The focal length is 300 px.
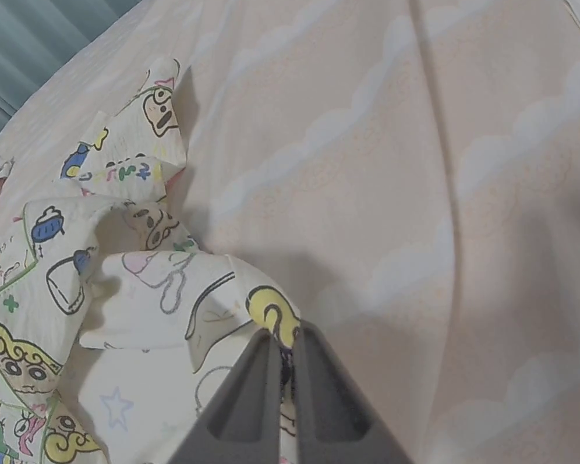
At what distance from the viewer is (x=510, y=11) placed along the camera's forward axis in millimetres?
97

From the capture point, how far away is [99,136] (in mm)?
205

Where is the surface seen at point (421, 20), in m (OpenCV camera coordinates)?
(0.065, -0.098, 0.114)

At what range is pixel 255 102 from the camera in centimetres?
16.2

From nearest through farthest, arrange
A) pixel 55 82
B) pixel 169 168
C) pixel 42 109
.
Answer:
pixel 169 168 → pixel 42 109 → pixel 55 82

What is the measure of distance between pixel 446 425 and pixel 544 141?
0.102m

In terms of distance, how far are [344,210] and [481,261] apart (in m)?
0.055

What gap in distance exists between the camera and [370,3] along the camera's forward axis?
12.5 centimetres

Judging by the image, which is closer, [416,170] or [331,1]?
[416,170]

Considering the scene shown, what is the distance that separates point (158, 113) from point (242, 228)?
0.385 feet

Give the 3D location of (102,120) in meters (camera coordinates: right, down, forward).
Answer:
(-0.181, -0.100, 0.242)

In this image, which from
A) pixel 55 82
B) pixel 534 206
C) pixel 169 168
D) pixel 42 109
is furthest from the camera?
pixel 55 82

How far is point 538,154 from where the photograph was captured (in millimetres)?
88

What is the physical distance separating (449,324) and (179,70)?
0.805 ft

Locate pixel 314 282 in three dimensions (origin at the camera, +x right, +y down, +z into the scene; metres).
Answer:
(0.009, 0.020, 0.119)

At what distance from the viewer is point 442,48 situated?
0.109 meters

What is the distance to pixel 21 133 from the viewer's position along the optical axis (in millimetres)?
640

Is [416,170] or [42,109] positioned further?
[42,109]

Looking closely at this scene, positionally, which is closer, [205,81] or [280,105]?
[280,105]

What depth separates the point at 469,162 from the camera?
100 millimetres

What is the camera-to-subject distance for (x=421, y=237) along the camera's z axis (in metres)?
0.102

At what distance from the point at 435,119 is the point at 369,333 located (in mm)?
88

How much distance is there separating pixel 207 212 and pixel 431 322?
0.391 feet
